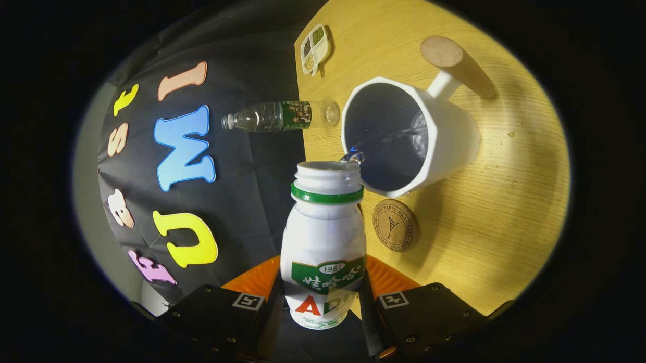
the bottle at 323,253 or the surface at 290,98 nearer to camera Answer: It looks like the bottle at 323,253 is nearer.
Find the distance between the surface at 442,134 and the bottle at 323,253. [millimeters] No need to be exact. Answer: Roughly 91 millimetres.
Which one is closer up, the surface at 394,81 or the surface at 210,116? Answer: Closer: the surface at 394,81
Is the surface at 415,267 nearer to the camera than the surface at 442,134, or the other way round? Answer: The surface at 442,134 is nearer the lens.
